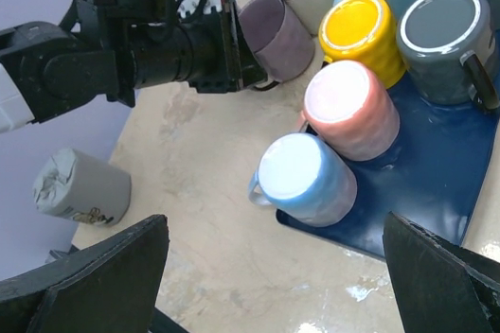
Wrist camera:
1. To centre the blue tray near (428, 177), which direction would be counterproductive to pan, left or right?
Left
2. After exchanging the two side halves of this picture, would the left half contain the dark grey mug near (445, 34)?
Yes
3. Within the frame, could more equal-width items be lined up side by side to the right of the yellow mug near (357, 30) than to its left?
No
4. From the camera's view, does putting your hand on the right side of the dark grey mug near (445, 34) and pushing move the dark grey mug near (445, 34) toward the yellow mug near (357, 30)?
Yes
